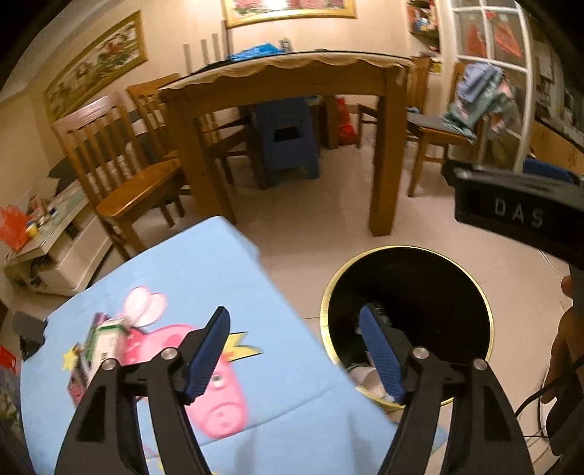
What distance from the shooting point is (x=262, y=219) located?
116.2 cm

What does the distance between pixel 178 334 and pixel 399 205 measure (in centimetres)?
119.7

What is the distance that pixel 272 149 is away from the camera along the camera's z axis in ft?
4.06

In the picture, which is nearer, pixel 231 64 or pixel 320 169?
pixel 231 64

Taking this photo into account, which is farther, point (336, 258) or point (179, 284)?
point (336, 258)

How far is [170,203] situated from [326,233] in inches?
44.05

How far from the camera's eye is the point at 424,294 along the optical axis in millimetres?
337

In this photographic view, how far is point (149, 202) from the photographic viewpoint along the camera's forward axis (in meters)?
0.67

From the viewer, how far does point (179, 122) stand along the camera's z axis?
1.891 feet

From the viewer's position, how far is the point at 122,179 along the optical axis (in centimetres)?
84.0

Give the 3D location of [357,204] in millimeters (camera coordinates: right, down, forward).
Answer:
(348, -261, 1169)

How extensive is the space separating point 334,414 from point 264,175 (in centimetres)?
137.8

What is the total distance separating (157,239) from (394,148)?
1.30 meters

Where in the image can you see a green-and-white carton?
[102, 344]

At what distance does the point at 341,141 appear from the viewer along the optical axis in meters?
1.84

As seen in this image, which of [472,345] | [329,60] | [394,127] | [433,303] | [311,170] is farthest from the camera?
[311,170]

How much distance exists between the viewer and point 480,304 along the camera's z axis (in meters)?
0.23

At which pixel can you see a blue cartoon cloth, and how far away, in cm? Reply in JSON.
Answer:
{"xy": [204, 270], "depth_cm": 29.0}

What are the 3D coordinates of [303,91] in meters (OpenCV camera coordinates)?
(0.031, -0.481, 0.546)
